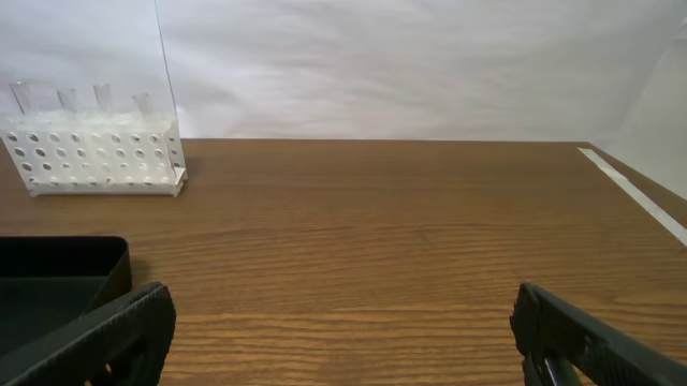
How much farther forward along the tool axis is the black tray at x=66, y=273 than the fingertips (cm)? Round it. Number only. 14
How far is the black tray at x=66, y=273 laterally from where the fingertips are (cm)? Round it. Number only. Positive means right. -27
